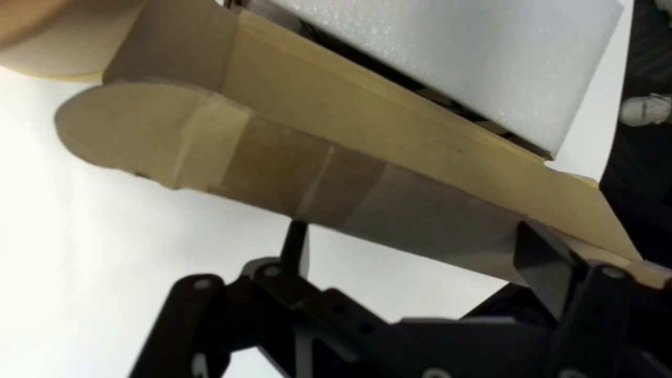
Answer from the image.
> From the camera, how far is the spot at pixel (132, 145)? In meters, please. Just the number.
0.114
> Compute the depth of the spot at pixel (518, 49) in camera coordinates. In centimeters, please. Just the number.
26.8
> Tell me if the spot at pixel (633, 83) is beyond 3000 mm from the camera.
no
